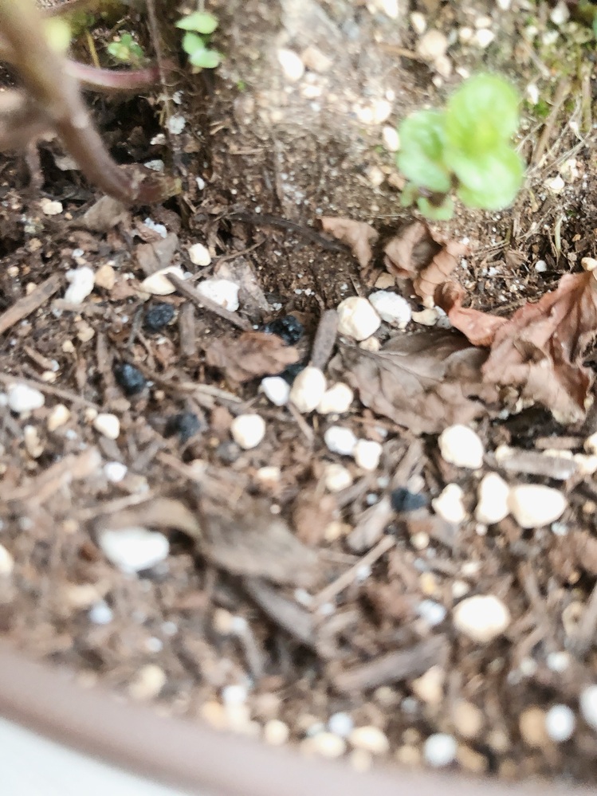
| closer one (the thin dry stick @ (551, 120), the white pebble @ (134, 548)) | The white pebble. |
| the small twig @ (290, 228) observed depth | 5 inches. |
